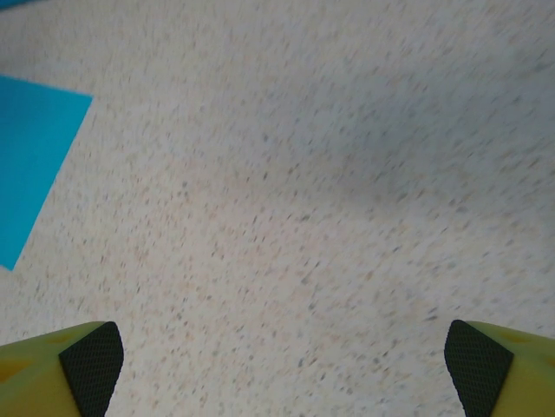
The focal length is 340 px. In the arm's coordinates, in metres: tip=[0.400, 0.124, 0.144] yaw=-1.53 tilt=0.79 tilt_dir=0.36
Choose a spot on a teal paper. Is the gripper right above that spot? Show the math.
Teal paper: at (41, 117)
Going straight down, the gripper lands at: (347, 322)
Offset right in the image ≈ -0.315 m
Offset up in the image ≈ 0.211 m
Image right, in the arm's axes = (cos(yaw), sin(yaw)) = (cos(-1.53), sin(-1.53)) = (0.041, -0.999)
Image up, in the arm's axes = (-sin(yaw), cos(yaw)) = (0.999, 0.041)
Move = offset right * image right + offset up * image up = -0.315 * (0.041, -0.999) + 0.211 * (0.999, 0.041) = (0.198, 0.323) m
Goal = tip + move = (0.400, 0.124) + (0.198, 0.323) = (0.598, 0.447) m
Distance to move = sqrt(0.198^2 + 0.323^2) = 0.379 m
Lined up (within 0.02 m)? 0.379 >= 0.02, so no
